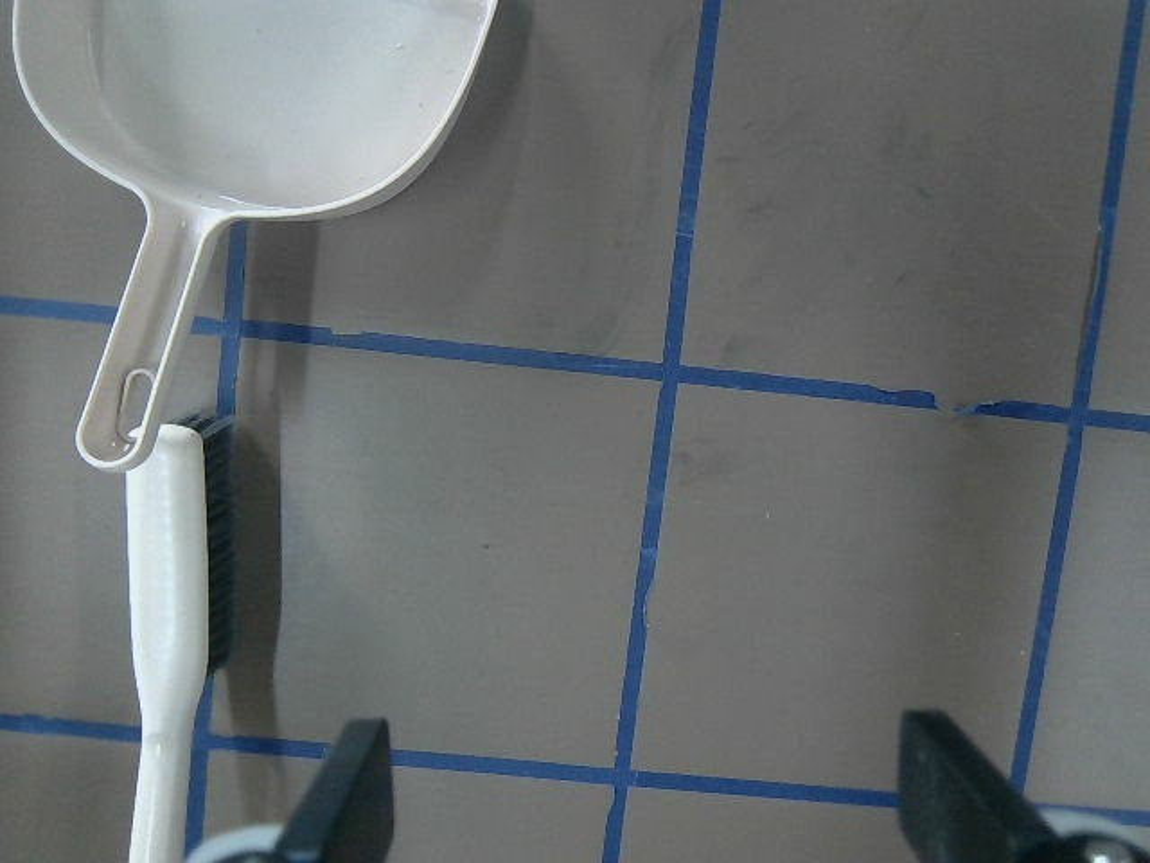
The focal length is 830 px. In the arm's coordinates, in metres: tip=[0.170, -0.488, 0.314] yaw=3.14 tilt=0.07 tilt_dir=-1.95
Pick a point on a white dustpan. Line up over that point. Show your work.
White dustpan: at (229, 108)
Going straight down, the gripper lands at: (588, 518)
Gap right in the image: about -0.190 m
Gap up in the image: about 0.227 m
Image right, in the arm's axes = (cos(yaw), sin(yaw)) = (cos(3.14), sin(3.14)) = (-1.000, 0.002)
Image up, in the arm's axes = (-sin(yaw), cos(yaw)) = (-0.002, -1.000)
Move = gap right * image right + gap up * image up = -0.190 * (-1.000, 0.002) + 0.227 * (-0.002, -1.000) = (0.190, -0.227) m
Goal = tip + move = (0.170, -0.488) + (0.190, -0.227) = (0.360, -0.715) m
Distance to move = sqrt(0.190^2 + (-0.227)^2) = 0.296 m
Lined up before the move (within 0.02 m)? 0.296 >= 0.02, so no
